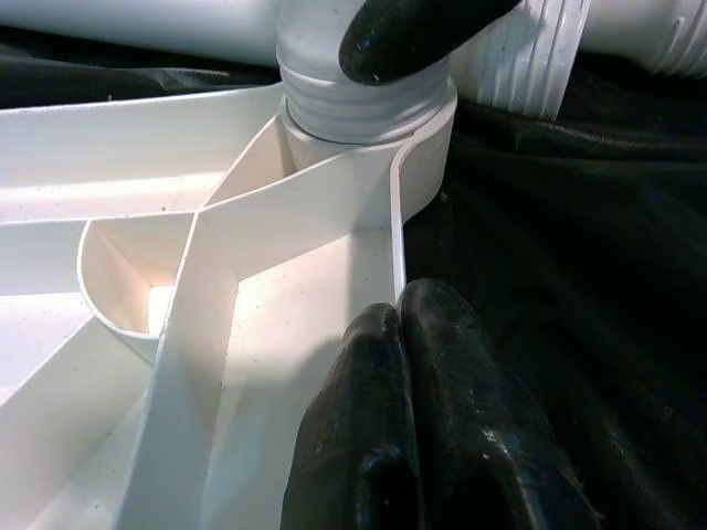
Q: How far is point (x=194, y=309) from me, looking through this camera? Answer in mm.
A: 136 millimetres
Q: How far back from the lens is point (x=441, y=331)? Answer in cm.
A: 7.1 centimetres
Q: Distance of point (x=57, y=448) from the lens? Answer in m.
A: 0.127 metres
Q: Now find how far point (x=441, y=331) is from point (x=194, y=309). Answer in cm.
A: 9.0 centimetres
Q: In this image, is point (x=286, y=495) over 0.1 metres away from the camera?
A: nope
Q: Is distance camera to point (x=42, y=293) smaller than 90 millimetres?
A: nope
